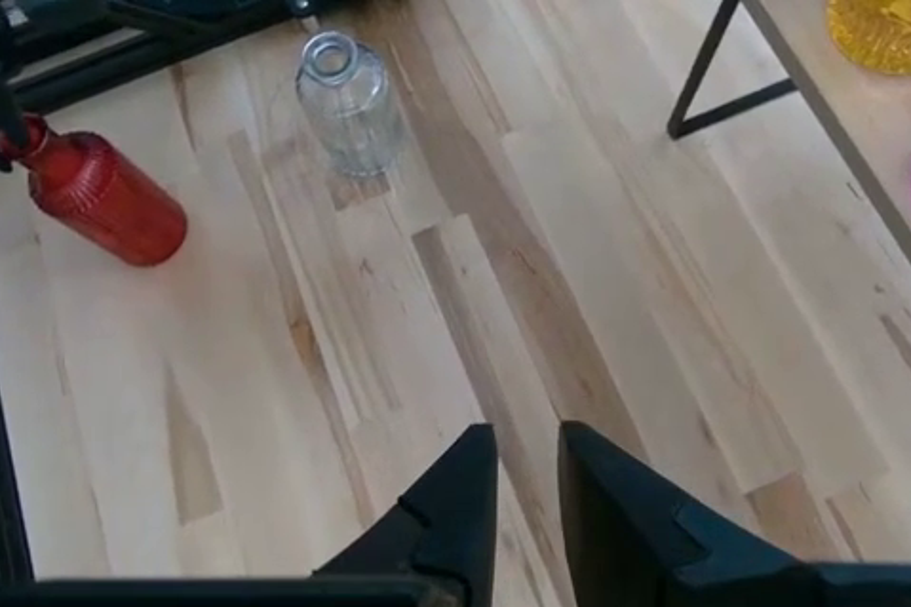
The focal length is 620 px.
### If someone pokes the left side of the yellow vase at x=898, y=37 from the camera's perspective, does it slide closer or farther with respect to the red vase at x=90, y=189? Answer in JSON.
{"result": "farther"}

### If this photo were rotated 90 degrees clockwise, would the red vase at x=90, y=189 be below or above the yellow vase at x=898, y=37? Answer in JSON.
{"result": "above"}

